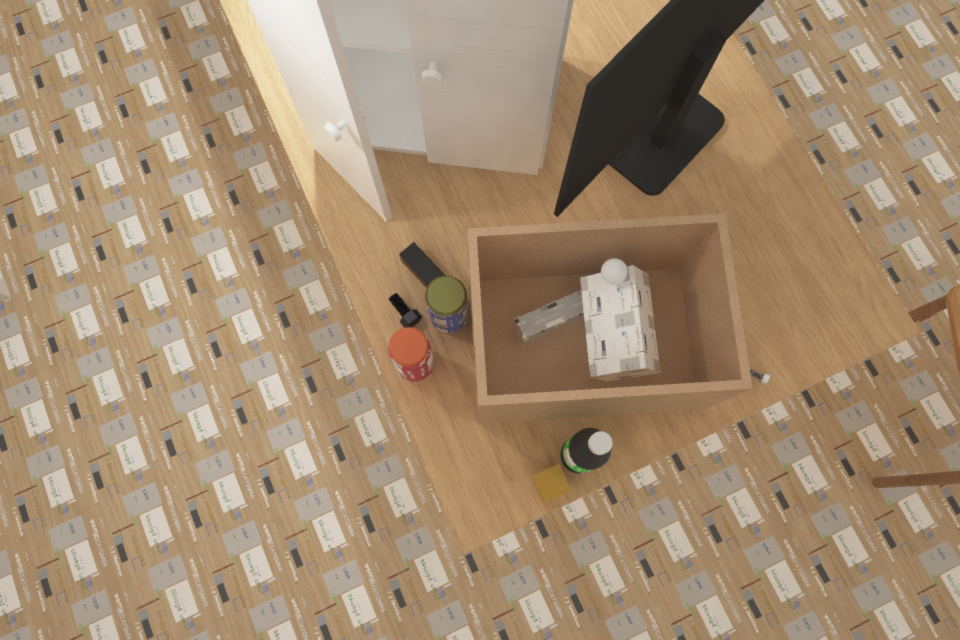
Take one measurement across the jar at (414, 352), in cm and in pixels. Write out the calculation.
True size: about 6.0 cm
Endpoints: (393, 363), (429, 345)
Size in the image = sqrt((429 - 393)^2 + (363 - 345)^2) = 40 px
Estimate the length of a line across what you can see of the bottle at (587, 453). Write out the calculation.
True size: about 5.7 cm
Endpoints: (579, 431), (593, 469)
Size in the image = sqrt((593 - 579)^2 + (469 - 431)^2) = 40 px
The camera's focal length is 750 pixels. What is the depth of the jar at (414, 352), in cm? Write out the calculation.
Distance = focal length * true size / size in the image = 750 * 6.0 / 40 = 112.5 cm
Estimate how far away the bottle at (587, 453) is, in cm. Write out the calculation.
Distance = focal length * true size / size in the image = 750 * 5.7 / 40 = 106.9 cm
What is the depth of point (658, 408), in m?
1.189
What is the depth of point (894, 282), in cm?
209.6
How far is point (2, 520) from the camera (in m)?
1.930
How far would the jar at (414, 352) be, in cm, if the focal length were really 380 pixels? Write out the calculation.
Distance = focal length * true size / size in the image = 380 * 6.0 / 40 = 57.0 cm
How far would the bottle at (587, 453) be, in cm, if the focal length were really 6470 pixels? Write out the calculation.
Distance = focal length * true size / size in the image = 6470 * 5.7 / 40 = 922.0 cm
